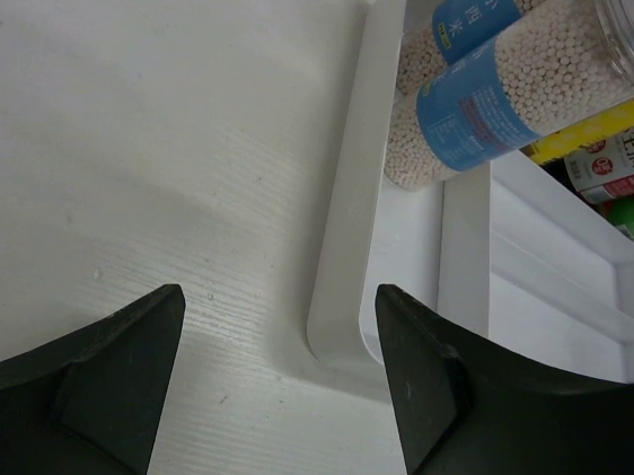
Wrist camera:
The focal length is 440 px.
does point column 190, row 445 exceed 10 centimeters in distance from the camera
yes
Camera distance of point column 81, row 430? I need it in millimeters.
76 millimeters
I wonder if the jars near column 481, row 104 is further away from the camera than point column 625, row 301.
no
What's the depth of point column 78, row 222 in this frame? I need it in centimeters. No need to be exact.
17 centimeters
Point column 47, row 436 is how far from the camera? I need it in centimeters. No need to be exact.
7 centimeters
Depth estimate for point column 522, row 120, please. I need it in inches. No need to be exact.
9 inches
